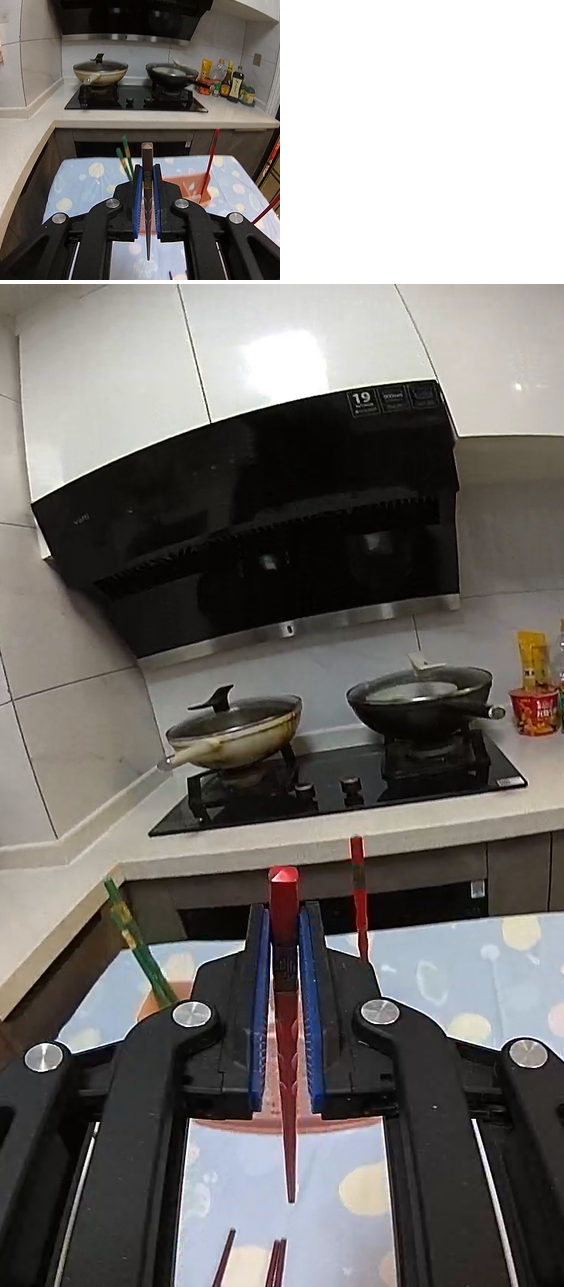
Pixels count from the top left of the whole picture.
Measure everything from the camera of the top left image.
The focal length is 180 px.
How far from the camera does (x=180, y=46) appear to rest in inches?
44.48

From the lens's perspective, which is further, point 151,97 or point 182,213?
point 151,97

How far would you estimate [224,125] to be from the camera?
0.83m

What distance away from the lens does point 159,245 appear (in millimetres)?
363

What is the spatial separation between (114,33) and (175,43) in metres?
0.43

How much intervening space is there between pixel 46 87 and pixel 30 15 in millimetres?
443

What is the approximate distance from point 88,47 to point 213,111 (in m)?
0.93

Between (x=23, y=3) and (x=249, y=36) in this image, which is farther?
(x=249, y=36)

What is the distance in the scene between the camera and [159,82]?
0.96 m

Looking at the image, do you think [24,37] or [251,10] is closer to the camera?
[24,37]

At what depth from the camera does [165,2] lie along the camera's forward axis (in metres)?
0.70

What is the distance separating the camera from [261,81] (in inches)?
39.43

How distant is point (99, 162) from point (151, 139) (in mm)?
335

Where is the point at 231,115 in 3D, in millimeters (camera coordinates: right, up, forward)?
(521, 133, 898)

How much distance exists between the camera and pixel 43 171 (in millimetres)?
619

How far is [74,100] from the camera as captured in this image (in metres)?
0.90

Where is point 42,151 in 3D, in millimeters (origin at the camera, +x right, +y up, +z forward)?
(-379, -52, 610)
